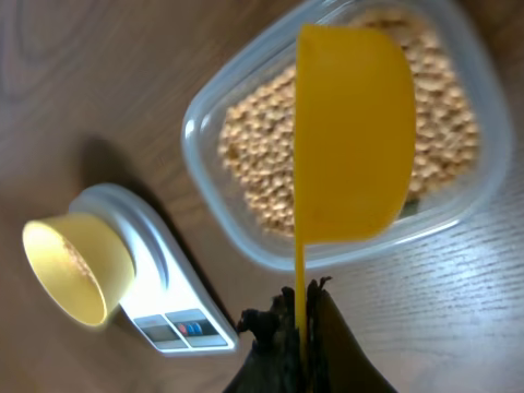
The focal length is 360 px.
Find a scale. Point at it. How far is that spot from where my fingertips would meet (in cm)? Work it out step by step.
Where the fingertips would meet: pixel (291, 324), depth ≈ 9.5 cm
Scale: pixel (168, 306), depth ≈ 39.1 cm
Forward = object depth − fingertip depth = 39.1 − 9.5 = 29.6 cm
Right of the fingertips ≈ -13.7 cm
Down from the fingertips ≈ 8.9 cm
Distance = √(forward² + right² + down²) = √(29.6² + (-13.7)² + 8.9²) = 33.8 cm
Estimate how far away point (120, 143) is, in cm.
35.4
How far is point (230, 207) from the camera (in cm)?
22.2
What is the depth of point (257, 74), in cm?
18.5
